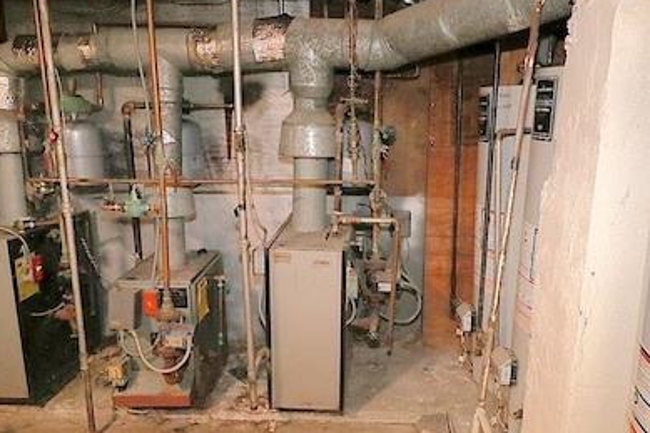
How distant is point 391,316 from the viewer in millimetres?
2823

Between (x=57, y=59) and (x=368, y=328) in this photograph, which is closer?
(x=57, y=59)

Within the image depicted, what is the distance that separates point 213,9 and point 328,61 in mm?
1008

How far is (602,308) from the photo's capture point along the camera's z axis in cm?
117

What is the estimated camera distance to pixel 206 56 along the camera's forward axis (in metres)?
2.39

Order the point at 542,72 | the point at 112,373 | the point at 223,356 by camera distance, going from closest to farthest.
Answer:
the point at 542,72, the point at 112,373, the point at 223,356

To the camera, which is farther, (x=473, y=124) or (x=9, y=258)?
(x=473, y=124)

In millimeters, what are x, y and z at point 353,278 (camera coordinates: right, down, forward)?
(174, 357, 2631)

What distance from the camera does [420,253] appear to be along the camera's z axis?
3.11m

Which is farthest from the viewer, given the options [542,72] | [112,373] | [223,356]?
[223,356]

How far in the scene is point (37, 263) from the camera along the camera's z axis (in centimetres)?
255

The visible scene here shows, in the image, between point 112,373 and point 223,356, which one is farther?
point 223,356

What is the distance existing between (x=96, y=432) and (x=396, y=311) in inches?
73.8

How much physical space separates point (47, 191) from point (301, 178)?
1431mm

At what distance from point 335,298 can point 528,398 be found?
1001 mm

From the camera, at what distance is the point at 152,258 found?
2.79 m

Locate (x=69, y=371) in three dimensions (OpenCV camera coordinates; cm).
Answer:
(-152, 93, 286)

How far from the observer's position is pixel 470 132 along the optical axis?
294 centimetres

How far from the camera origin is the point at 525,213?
5.97 feet

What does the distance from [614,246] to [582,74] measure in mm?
481

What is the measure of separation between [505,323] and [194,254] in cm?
181

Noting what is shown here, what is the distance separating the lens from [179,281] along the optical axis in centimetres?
237

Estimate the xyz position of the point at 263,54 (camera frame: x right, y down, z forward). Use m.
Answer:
(-0.31, -0.84, 2.36)
